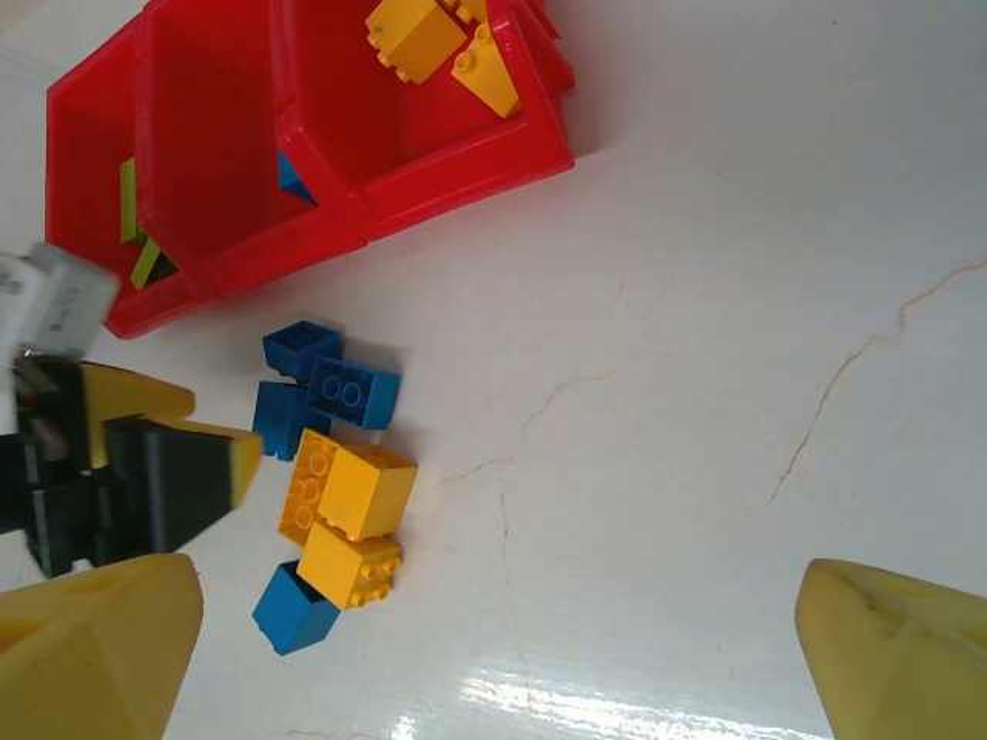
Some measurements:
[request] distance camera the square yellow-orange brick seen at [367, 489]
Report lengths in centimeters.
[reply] 30.4 cm
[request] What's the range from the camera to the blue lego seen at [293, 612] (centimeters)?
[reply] 32.2 cm
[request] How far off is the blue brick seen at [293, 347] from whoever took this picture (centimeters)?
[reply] 34.7 cm
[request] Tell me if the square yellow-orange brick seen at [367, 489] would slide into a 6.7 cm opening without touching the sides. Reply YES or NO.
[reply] YES
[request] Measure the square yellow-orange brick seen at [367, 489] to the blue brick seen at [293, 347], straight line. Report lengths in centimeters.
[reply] 9.9 cm
